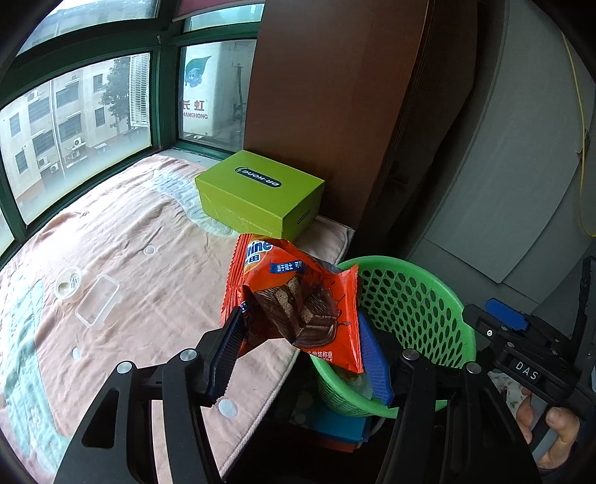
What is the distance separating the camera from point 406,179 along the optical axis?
0.646 meters

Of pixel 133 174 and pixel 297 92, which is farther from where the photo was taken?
pixel 133 174

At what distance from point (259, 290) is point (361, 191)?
36.7 cm

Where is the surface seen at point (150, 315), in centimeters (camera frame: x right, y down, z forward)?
(-21.4, 9.0, 27.5)

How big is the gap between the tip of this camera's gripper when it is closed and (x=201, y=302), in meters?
0.228

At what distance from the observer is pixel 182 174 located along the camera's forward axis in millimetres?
560

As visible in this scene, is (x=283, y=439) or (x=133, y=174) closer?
(x=283, y=439)

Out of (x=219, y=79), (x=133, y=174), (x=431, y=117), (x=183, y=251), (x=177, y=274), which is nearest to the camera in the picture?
(x=177, y=274)

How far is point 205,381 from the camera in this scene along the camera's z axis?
64 millimetres

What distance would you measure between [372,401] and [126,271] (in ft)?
1.376

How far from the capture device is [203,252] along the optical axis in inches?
14.74

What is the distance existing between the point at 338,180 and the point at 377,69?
0.232m

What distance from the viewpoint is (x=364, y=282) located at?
15.85 inches

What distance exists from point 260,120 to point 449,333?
0.539 m

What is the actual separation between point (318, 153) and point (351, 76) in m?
0.168

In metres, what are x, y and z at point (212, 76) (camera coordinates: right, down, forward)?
(-0.358, -0.745, 0.702)

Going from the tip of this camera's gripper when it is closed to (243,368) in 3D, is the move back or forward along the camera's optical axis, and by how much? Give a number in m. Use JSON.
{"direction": "forward", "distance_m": 0.122}

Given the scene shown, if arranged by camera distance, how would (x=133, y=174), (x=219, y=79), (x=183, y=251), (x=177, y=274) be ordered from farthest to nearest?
(x=219, y=79) > (x=133, y=174) > (x=183, y=251) > (x=177, y=274)

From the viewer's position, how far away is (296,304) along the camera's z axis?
0.113 meters

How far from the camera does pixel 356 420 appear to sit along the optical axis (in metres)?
0.368

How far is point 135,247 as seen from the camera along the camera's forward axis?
0.355 metres

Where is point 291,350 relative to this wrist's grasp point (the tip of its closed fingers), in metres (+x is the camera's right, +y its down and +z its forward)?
(-0.008, 0.091, 0.148)

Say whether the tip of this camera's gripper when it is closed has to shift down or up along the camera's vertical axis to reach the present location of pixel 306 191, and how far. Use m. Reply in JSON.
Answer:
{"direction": "up", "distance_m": 0.140}

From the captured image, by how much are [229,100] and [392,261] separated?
0.974 meters

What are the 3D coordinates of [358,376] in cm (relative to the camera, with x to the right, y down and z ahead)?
(12.5, 25.2, 40.8)

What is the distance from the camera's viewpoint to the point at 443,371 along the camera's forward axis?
66 mm

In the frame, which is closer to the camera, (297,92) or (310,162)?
(297,92)
